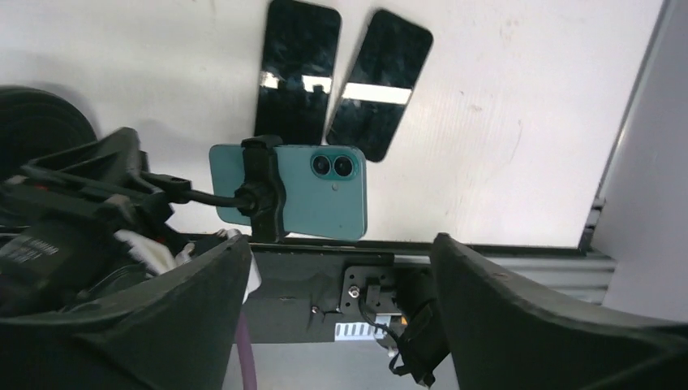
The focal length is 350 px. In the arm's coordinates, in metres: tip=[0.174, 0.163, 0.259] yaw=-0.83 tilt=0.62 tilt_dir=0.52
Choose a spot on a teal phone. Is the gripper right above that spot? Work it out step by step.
Teal phone: pixel (321, 170)
Spot straight below the gripper: (319, 183)
Offset right in the picture ≈ 0.002 m
Offset up in the picture ≈ 0.009 m
Picture right, in the arm's axes = (cos(yaw), sin(yaw)) = (cos(-0.83), sin(-0.83)) = (0.675, -0.738)
Picture up, in the arm's axes = (-sin(yaw), cos(yaw)) = (0.738, 0.675)
Move = offset right × picture right + offset up × picture up = 0.002 × (0.675, -0.738) + 0.009 × (0.738, 0.675) = (0.008, 0.005) m
New position = tip + move = (0.174, 0.163) + (0.008, 0.005) = (0.182, 0.168) m
Distance to move = √(0.008² + 0.005²) = 0.009 m
Lined up (within 0.02 m)? 0.009 < 0.02, so yes
